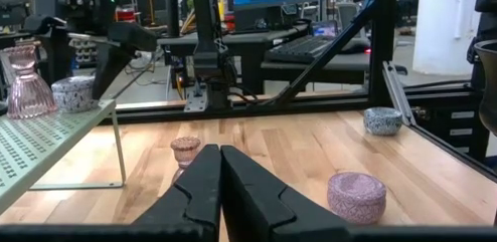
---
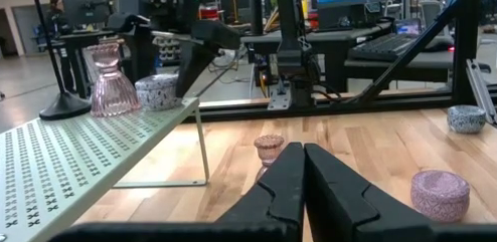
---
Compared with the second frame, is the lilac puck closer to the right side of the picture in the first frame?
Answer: no
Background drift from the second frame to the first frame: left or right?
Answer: left
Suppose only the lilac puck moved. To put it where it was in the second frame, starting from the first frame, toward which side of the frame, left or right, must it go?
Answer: right
